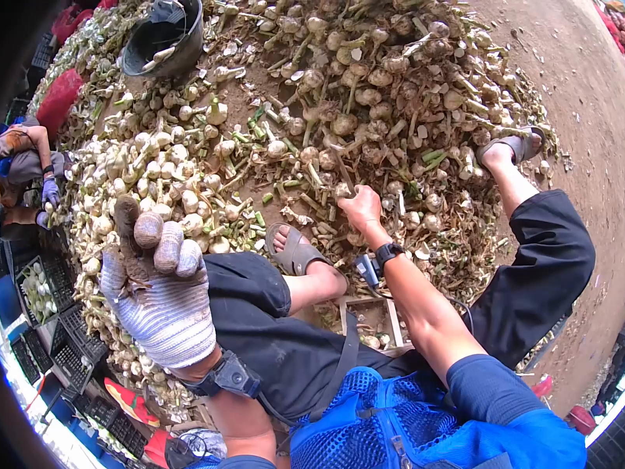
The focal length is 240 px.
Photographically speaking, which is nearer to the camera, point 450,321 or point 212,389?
point 212,389

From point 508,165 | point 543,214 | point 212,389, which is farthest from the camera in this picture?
point 508,165

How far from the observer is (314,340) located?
0.344m

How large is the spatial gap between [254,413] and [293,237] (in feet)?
1.456

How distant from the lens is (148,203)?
1.730 ft

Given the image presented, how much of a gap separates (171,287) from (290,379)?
214 millimetres

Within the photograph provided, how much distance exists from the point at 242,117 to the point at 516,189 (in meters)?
0.737

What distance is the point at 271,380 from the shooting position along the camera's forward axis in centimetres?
27.5

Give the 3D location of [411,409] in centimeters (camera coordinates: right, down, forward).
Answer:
(11.5, 22.1, 22.1)

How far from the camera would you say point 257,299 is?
0.975 ft

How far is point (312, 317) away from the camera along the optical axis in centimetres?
73.7

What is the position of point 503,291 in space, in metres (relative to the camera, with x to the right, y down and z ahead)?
(0.302, 0.094, 0.285)

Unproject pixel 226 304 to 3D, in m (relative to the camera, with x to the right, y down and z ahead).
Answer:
(-0.103, 0.081, 0.260)

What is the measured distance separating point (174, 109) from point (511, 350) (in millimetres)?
1000

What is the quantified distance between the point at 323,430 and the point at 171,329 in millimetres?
223

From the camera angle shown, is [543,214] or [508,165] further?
[508,165]

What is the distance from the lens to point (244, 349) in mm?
258

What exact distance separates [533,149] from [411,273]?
600mm

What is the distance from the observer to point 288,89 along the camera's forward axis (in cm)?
59.4

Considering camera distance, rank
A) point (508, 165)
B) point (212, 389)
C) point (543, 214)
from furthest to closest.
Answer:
point (508, 165)
point (543, 214)
point (212, 389)

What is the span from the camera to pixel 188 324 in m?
0.175

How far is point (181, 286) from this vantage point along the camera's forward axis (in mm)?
186
